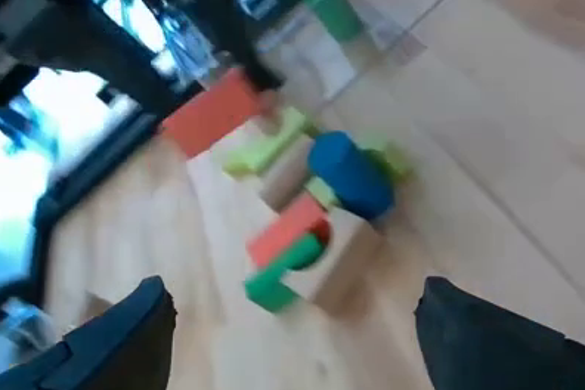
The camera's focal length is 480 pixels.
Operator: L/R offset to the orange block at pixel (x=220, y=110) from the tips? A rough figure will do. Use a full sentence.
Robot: The horizontal offset in the image from the tool tip to the orange block at pixel (x=220, y=110) is 0.02m to the left.
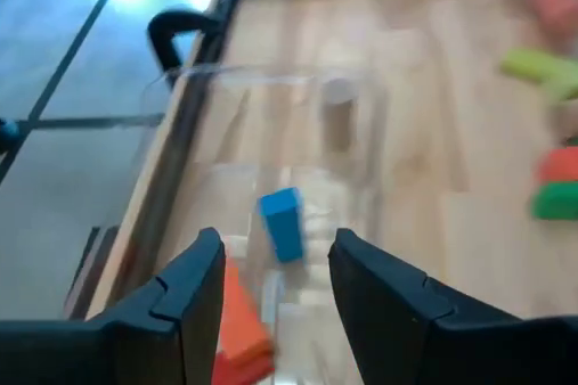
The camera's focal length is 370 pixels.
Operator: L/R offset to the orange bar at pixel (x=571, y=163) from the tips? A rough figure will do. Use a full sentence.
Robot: The horizontal offset in the image from the tool tip to the orange bar at pixel (x=571, y=163) is 0.22m to the right.
